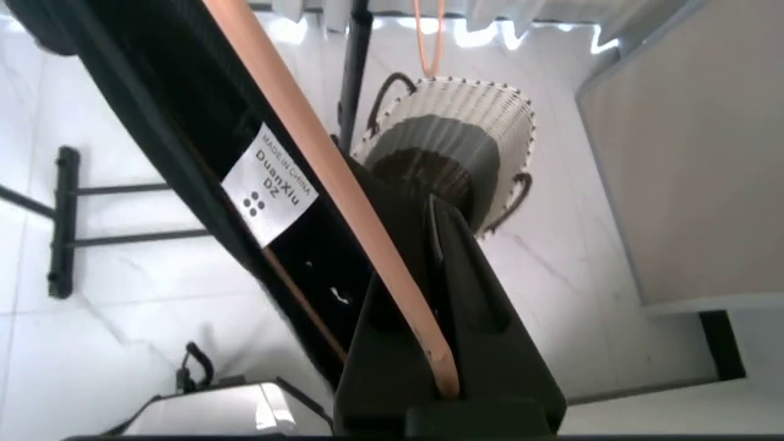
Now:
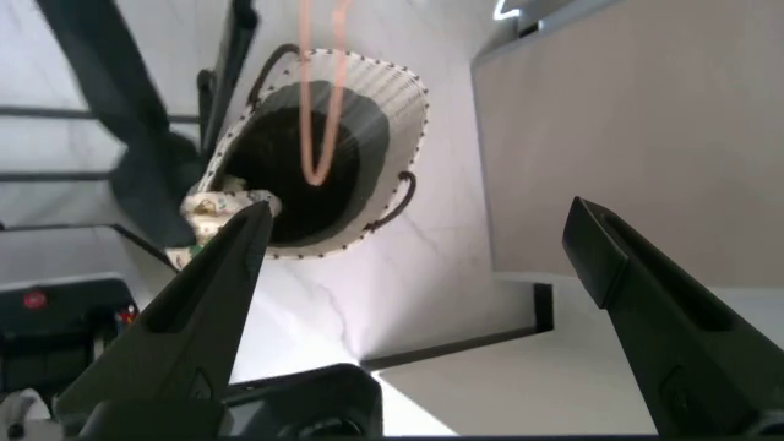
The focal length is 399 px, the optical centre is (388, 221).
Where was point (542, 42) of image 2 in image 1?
[647, 54]
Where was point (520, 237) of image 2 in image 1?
[668, 260]
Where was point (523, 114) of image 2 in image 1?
[643, 128]
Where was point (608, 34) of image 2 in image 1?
[725, 21]
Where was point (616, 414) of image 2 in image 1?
out of view
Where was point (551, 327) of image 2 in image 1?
[742, 374]
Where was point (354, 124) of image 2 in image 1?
[465, 155]
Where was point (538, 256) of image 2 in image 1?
[698, 278]
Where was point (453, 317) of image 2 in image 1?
[603, 362]
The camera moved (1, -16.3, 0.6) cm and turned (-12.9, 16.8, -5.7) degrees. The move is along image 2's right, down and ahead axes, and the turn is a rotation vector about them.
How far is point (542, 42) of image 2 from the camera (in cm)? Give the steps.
Same point in image 1: (647, 54)
Lens distortion: small
Corrected for the turn = (647, 54) rotated by (12.9, -16.8, 5.7) degrees = (541, -9)
Parallax in y = -9 - 42 = -51 px
Pixels from centre = -9 - 221 = -230 px
Depth = (focal length * move down - pixels from centre * move ahead) / parallax = (399 * (-16.3) - (-230) * 0.6) / (-51) = (-6503.7 - (-138)) / (-51) = -6365.7 / (-51) = 124.8 cm
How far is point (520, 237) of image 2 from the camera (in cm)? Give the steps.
Same point in image 1: (668, 260)
Lens distortion: small
Corrected for the turn = (668, 260) rotated by (12.9, -16.8, 5.7) degrees = (519, 189)
Parallax in y = 189 - 237 = -48 px
Pixels from centre = 189 - 221 = -32 px
Depth = (focal length * move down - pixels from centre * move ahead) / parallax = (399 * (-16.3) - (-32) * 0.6) / (-48) = (-6503.7 - (-19.2)) / (-48) = -6484.5 / (-48) = 135.1 cm
